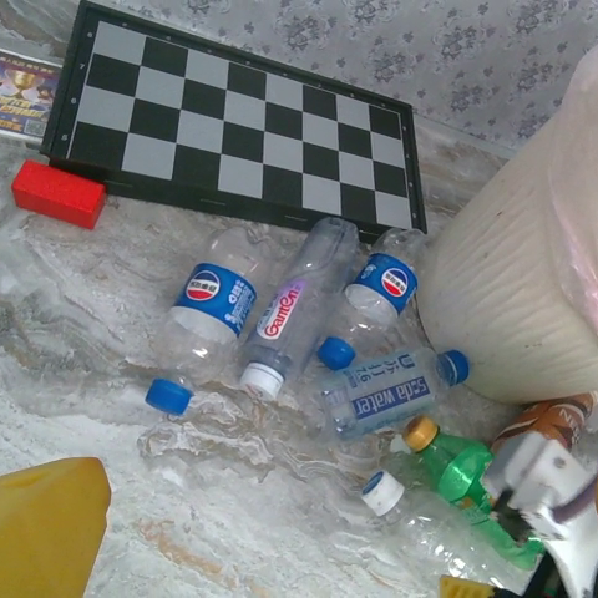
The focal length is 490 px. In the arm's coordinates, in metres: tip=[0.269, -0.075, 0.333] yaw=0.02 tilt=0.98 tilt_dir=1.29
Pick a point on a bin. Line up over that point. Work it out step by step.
Bin: pixel (526, 274)
Spot straight below the gripper: (170, 528)
Error right in the image ≈ 0.217 m
Error up in the image ≈ 0.177 m
Image right, in the arm's axes = (cos(yaw), sin(yaw)) = (cos(0.02), sin(0.02)) = (1.000, 0.020)
Image up, in the arm's axes = (-sin(yaw), cos(yaw)) = (-0.020, 1.000)
Move = error right × image right + error up × image up = 0.217 × (1.000, 0.020) + 0.177 × (-0.020, 1.000) = (0.213, 0.181) m
Goal = tip + move = (0.269, -0.075) + (0.213, 0.181) = (0.482, 0.106) m
Length of the move = √(0.213² + 0.181²) = 0.280 m
Lined up before moving (within 0.02 m)? 0.280 ≥ 0.02, so no
